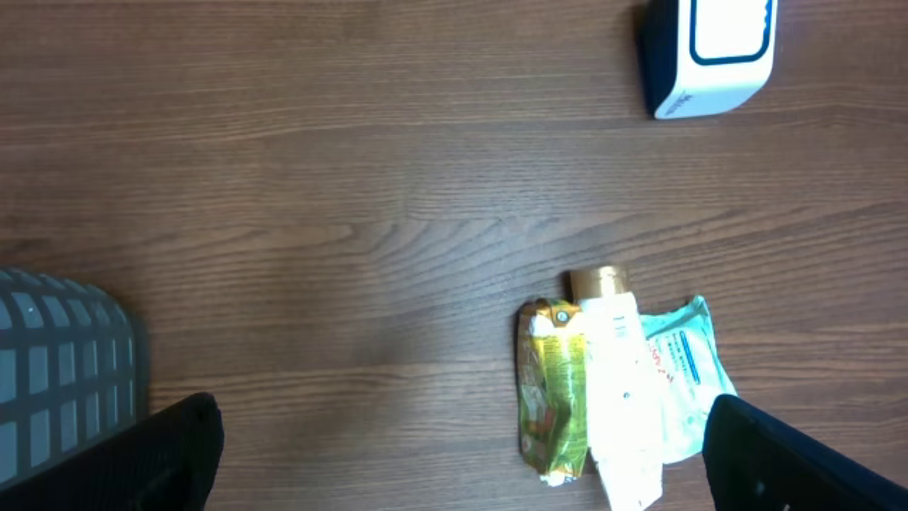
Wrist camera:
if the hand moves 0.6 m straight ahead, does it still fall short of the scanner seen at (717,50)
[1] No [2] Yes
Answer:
1
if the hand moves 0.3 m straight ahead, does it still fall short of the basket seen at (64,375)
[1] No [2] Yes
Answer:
1
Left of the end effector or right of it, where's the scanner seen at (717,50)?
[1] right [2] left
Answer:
1
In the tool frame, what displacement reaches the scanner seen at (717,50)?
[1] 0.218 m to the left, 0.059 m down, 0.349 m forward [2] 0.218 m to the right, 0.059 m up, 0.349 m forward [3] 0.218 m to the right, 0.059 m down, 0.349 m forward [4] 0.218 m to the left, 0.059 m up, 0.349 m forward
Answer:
2
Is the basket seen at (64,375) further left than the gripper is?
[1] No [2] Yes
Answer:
2
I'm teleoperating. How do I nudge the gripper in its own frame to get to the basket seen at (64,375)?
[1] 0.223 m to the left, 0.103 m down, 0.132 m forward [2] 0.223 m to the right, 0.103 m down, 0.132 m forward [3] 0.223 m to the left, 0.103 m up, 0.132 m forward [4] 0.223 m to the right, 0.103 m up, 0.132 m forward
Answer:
1
